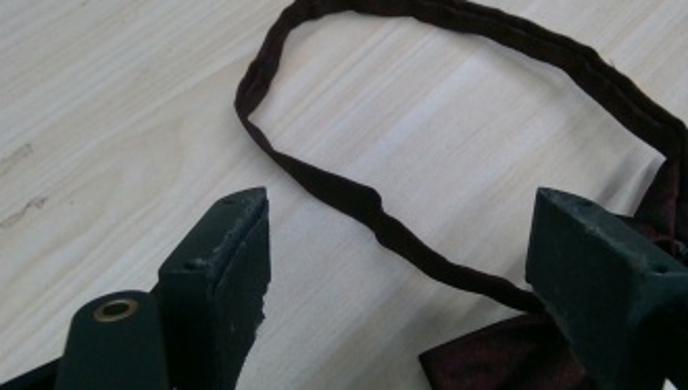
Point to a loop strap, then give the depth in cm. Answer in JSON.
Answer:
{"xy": [461, 30], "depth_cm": 18.6}

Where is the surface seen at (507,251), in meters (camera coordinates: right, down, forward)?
(0.054, 0.018, 0.147)

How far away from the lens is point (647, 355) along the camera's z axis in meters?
0.068

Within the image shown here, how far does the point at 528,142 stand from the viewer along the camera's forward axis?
0.532 feet

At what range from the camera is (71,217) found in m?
0.169

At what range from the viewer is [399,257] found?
0.150 m

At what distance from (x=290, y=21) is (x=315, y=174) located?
7.5cm

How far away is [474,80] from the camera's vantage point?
0.176 metres

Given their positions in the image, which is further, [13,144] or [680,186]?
[13,144]

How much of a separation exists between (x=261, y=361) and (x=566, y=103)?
5.58 inches

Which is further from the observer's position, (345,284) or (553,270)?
(345,284)

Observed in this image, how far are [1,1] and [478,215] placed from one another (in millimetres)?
246

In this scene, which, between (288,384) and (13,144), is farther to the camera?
(13,144)

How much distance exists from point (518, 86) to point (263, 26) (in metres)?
0.111

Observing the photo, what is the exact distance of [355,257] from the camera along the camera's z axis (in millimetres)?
151

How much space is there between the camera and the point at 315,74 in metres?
0.185

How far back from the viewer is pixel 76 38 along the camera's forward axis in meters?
0.208

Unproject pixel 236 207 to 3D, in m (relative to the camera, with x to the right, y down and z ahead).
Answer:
(-0.022, 0.003, 0.092)
